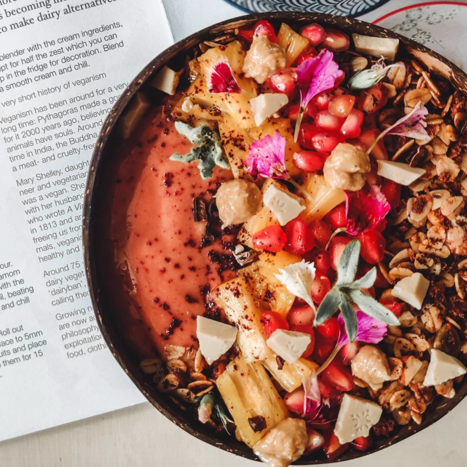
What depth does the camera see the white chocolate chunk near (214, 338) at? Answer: approximately 22.9 cm
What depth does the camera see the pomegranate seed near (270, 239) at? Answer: approximately 22.0 cm
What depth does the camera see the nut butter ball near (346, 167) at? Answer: approximately 21.4 cm
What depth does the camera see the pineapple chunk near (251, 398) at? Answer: approximately 23.3 cm
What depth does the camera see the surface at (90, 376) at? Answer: approximately 28.5 cm
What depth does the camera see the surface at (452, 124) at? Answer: approximately 23.4 cm
